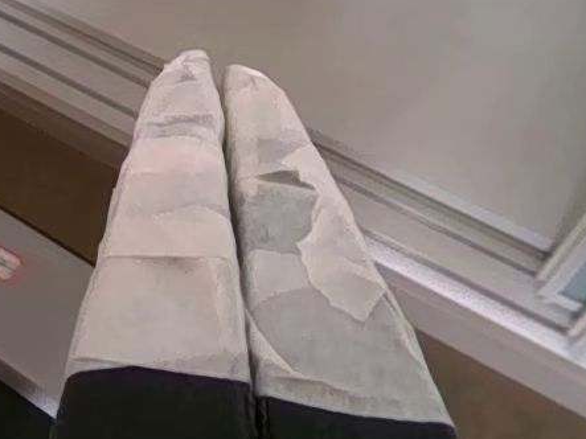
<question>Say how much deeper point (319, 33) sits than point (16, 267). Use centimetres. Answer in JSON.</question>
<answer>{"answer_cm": 33.5}</answer>
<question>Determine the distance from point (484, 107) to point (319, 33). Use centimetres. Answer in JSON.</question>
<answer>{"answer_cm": 18.8}</answer>
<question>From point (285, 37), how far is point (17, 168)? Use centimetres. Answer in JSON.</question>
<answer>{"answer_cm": 33.1}</answer>
